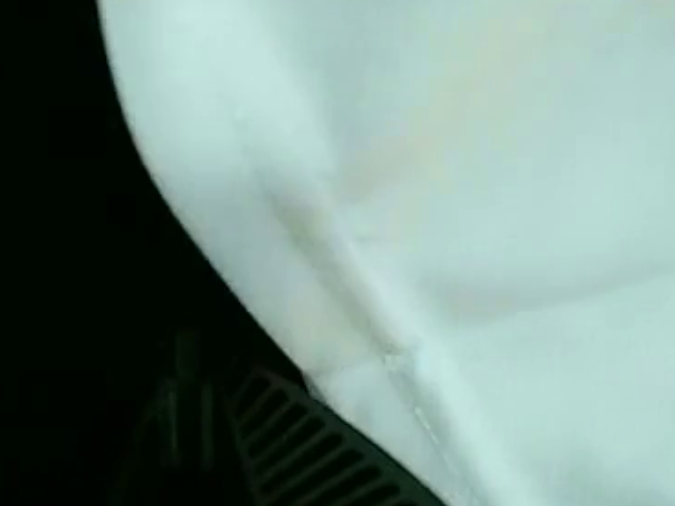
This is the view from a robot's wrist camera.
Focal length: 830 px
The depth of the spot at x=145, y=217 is 5 in.
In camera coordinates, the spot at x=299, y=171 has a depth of 5 in.
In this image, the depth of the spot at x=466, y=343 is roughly 6 in.
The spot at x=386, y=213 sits 5 in from the camera.
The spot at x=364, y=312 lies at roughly 5 in from the camera.
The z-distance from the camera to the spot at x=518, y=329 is 6 in.
